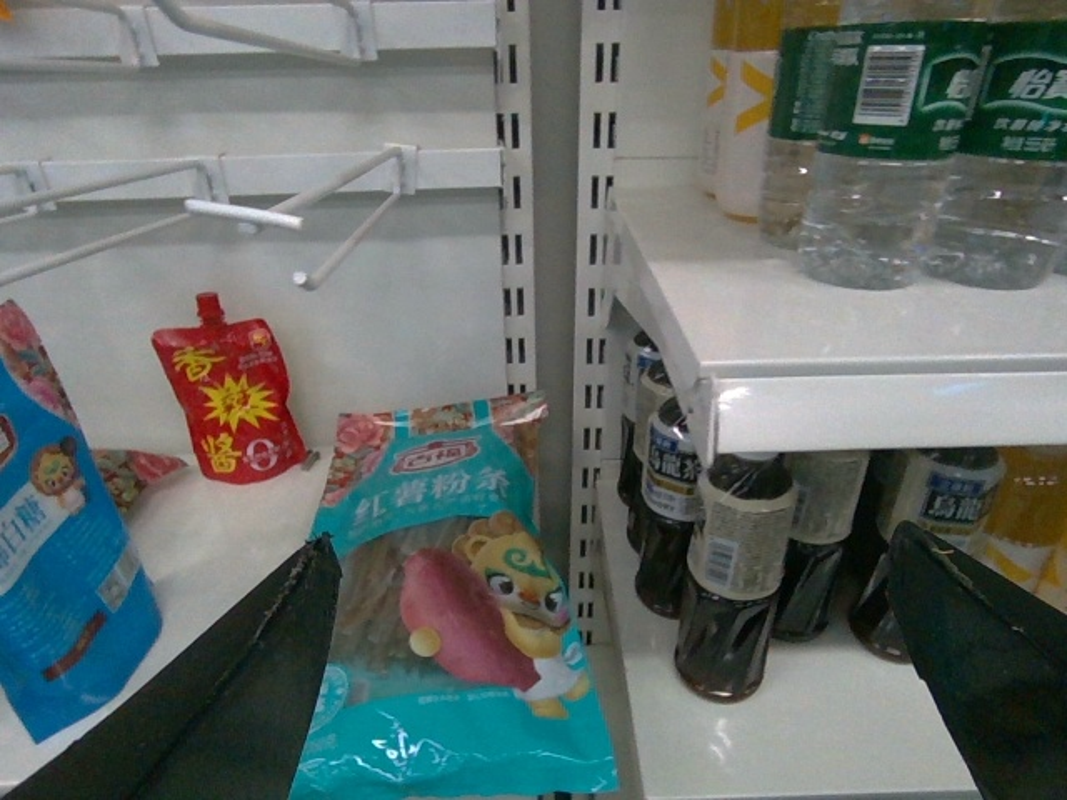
[request] If you convert top-origin pixel y to y-up coordinates using y' = height - y, which has the smaller y', the teal snack packet near (449, 634) or the red pouch?
[reply] the teal snack packet
[request] To push the red pouch off the nearer of the photo's left and right edges, which side of it do I poke, left or right?
[reply] right
[request] Suppose a straight sweep across the picture passes the teal snack packet near (449, 634) and then the red pouch. Does it end on the right or left side?
[reply] left
[request] In top-left-origin pixel coordinates, would checking whether the y of the teal snack packet near (449, 634) exceeds the y of the red pouch return true?
[reply] yes
